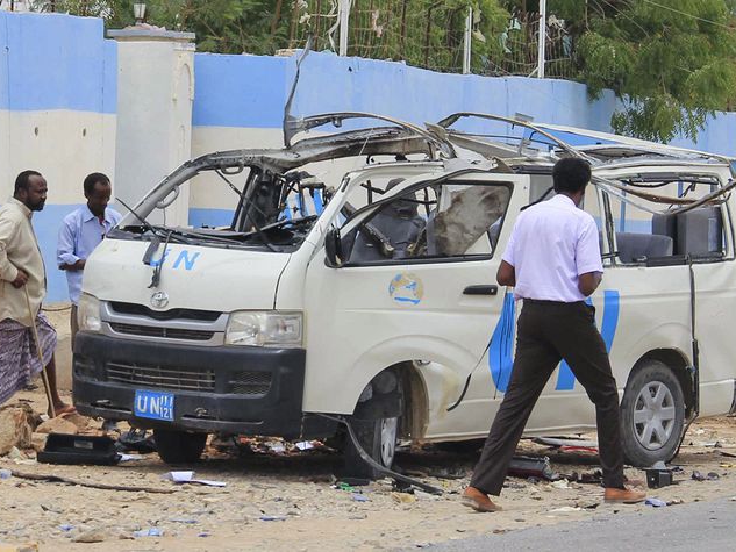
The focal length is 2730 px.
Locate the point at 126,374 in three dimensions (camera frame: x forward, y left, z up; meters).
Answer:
(15.27, 1.35, -0.55)

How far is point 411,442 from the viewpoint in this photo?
1659 cm

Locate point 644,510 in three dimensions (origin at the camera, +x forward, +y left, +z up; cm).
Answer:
(1437, -146, -124)

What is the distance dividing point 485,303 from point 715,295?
8.86 feet

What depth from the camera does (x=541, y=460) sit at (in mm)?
16802

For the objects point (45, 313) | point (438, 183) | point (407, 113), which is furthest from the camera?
point (407, 113)

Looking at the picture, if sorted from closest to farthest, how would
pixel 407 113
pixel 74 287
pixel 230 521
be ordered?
pixel 230 521 → pixel 74 287 → pixel 407 113

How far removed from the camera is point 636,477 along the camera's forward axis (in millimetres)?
16975

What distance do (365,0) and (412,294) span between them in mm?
16842

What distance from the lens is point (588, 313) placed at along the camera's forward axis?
1407 centimetres

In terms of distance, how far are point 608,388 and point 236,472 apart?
8.83 ft

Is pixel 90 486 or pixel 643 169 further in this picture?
pixel 643 169

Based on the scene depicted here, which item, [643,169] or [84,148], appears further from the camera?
[84,148]

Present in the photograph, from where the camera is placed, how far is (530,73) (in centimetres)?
3755

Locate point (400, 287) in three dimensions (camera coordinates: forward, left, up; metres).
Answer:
(15.27, -0.18, -0.07)

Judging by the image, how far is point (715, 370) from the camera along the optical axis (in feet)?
59.4

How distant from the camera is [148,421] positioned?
15.2 meters

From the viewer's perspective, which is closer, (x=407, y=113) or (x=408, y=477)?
(x=408, y=477)

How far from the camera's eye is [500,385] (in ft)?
52.5

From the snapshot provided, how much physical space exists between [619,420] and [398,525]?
5.39ft

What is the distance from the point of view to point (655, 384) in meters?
17.5

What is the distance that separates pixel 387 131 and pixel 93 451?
108 inches

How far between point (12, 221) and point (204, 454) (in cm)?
191
